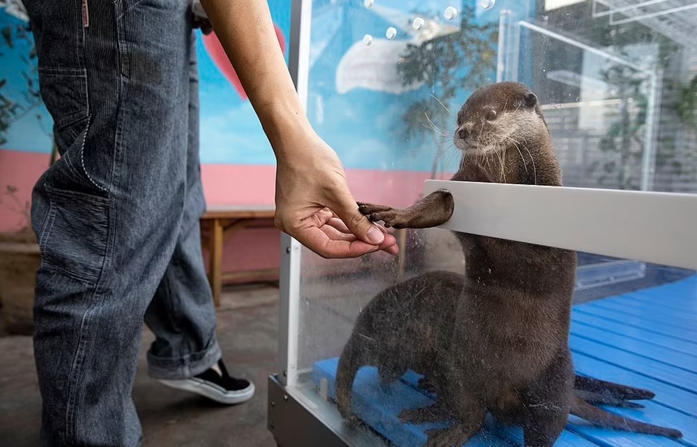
Operator: What's the black sneaker @ (216, 385)'s width? Roughly is fine. Don't use digits.
Robot: ten centimetres
